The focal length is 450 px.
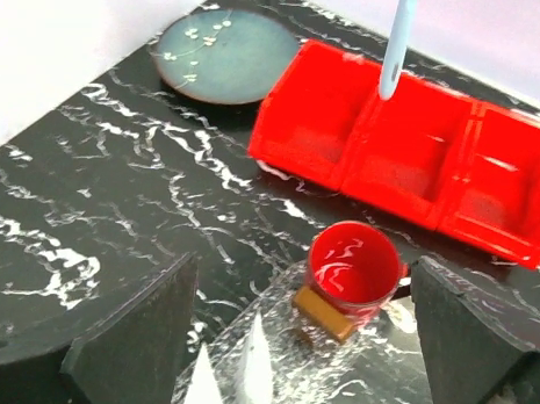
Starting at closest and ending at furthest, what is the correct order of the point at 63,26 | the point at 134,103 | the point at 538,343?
the point at 538,343 → the point at 63,26 → the point at 134,103

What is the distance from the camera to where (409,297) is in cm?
49.0

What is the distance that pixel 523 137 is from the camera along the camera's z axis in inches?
22.15

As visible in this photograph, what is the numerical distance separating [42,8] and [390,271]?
0.49 metres

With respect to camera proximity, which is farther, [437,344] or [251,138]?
[251,138]

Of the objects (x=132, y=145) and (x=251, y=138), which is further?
(x=132, y=145)

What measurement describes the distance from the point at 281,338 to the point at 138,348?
0.31 meters

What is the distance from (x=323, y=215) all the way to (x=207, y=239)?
14.0cm

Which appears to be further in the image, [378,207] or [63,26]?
[63,26]

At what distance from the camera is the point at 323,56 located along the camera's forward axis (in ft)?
1.99

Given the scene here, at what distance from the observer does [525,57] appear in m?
0.71

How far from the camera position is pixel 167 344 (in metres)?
0.12

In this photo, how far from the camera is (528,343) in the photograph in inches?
2.93

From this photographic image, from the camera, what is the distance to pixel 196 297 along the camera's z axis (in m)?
0.48

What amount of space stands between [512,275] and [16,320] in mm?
538

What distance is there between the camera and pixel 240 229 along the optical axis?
0.53 metres

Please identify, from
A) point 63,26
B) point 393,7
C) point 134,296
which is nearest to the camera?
point 134,296

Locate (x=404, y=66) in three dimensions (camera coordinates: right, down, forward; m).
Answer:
(0.217, -0.218, 0.715)

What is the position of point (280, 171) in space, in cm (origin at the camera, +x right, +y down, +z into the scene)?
(1.4, -3.9, 58.1)

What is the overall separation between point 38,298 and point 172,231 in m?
0.15

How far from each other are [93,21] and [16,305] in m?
0.37

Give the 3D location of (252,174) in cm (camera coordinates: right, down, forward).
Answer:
(-2.1, -3.4, 57.6)

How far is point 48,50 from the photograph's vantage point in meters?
0.57
